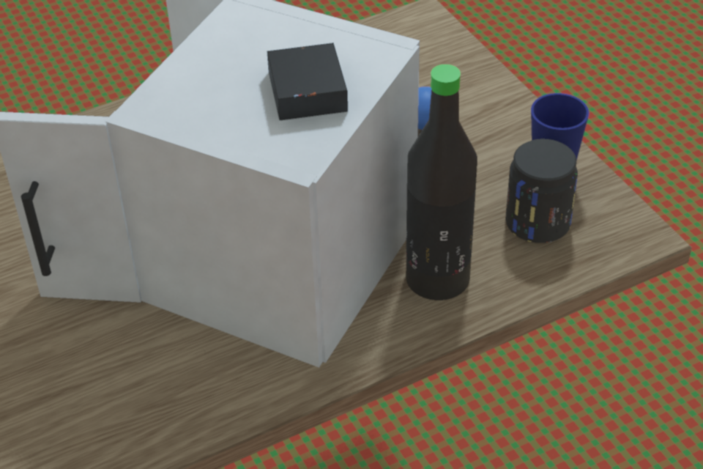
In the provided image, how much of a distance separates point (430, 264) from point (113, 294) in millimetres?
370

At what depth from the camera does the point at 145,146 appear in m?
1.320

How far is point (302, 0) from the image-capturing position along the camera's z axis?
3.382m

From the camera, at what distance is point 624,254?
1551 millimetres

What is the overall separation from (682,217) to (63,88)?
1.487 metres

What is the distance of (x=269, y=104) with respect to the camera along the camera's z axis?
1339 millimetres

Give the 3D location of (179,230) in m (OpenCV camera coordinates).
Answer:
(-0.185, -0.004, 1.389)

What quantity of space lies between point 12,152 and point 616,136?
1.881m

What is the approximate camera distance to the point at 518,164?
59.48 inches

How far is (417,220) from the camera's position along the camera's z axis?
142.9 cm

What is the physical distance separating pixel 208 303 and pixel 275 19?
326 mm

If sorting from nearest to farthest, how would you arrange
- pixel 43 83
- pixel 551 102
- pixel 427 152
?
1. pixel 427 152
2. pixel 551 102
3. pixel 43 83

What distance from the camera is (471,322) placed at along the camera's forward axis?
1.480m

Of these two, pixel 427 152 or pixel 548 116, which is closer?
pixel 427 152

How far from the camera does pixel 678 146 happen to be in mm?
2939

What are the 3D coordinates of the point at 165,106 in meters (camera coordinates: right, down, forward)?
(-0.192, -0.132, 1.340)

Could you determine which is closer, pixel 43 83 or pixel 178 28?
pixel 178 28

